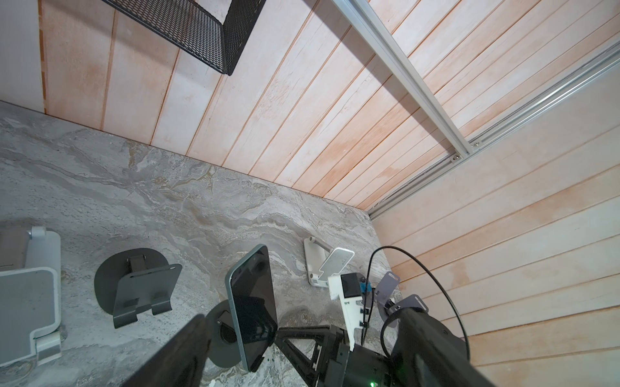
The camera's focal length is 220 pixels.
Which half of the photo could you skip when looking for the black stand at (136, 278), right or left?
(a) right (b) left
a
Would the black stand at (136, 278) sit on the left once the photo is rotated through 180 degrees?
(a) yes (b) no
b
